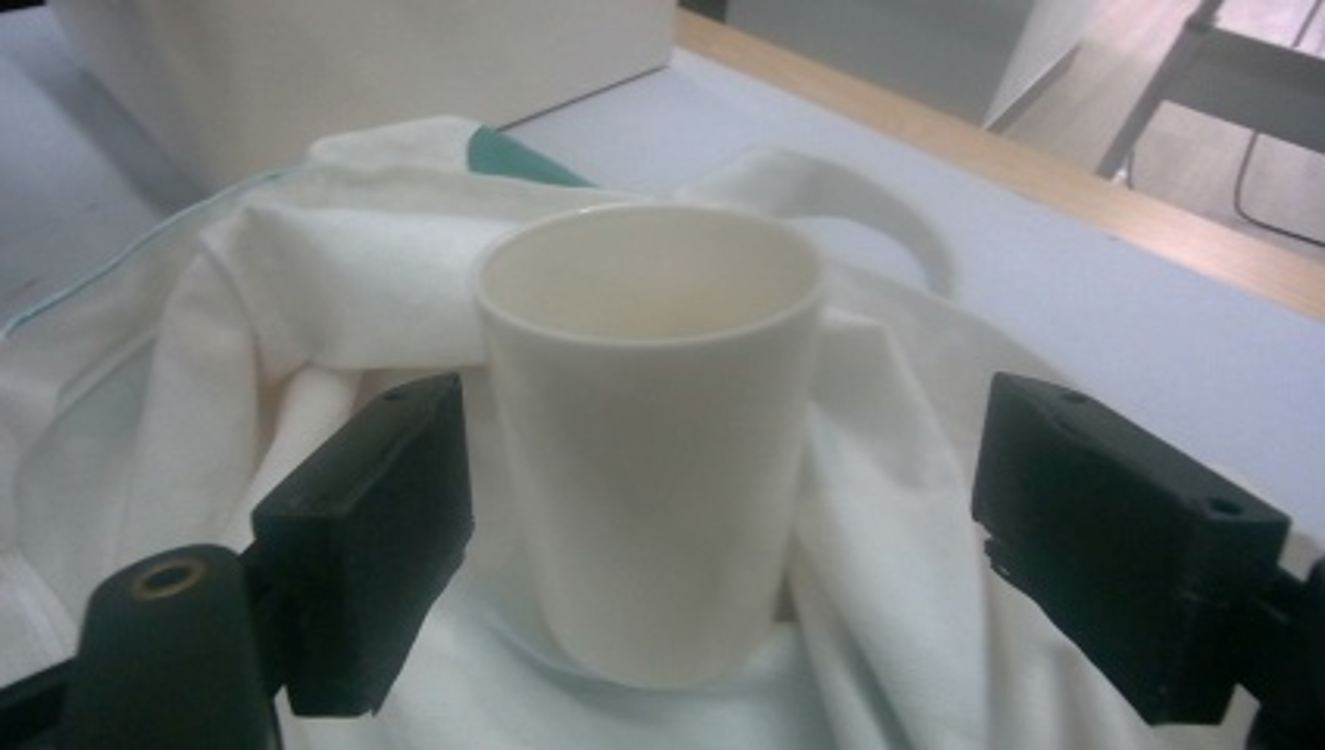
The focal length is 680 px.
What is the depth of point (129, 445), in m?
0.175
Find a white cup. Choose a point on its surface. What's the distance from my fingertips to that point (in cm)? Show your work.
Where the fingertips would meet: pixel (714, 413), depth ~ 11.2 cm
White cup: pixel (651, 301), depth ~ 16.3 cm
Forward = object depth - fingertip depth = 16.3 - 11.2 = 5.1 cm
Right of the fingertips ~ -1.1 cm
Down from the fingertips ~ -2.4 cm
Straight-line distance = sqrt(forward**2 + right**2 + down**2) = sqrt(5.1**2 + (-1.1)**2 + (-2.4)**2) = 5.7 cm
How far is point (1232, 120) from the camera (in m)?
1.324
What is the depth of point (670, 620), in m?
0.152
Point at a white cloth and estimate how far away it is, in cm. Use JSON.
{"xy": [282, 304], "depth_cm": 18.9}
